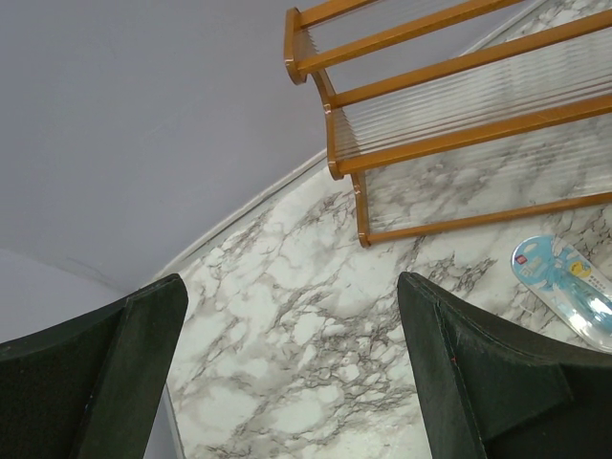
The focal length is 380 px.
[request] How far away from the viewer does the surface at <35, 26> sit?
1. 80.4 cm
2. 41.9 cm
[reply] 2
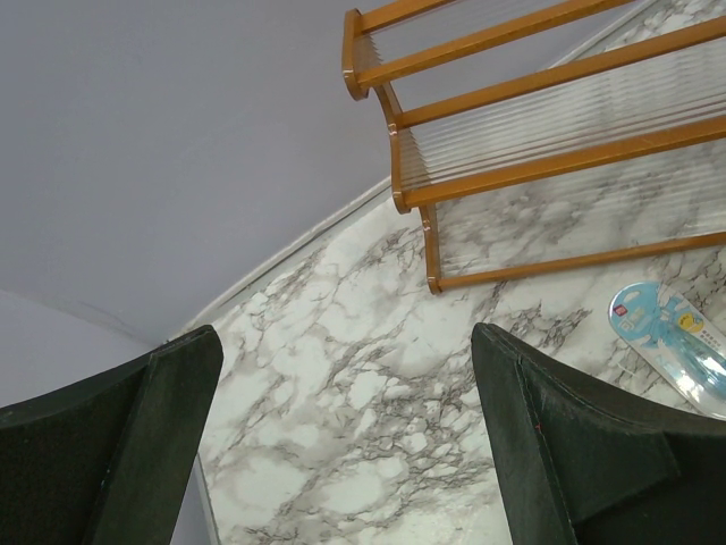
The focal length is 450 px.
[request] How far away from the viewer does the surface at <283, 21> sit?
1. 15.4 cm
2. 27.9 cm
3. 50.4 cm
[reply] 3
